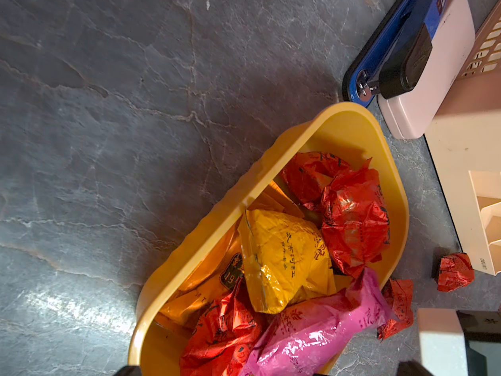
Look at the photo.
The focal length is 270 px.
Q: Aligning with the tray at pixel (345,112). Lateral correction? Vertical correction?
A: Correction is 5.5 cm to the right and 6.8 cm up.
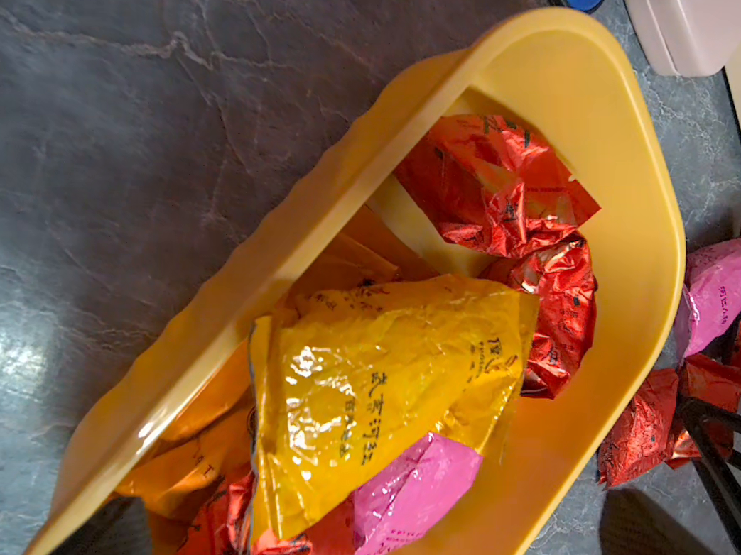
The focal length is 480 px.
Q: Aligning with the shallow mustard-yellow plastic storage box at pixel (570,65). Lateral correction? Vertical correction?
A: Correction is 6.6 cm to the right and 6.6 cm up.
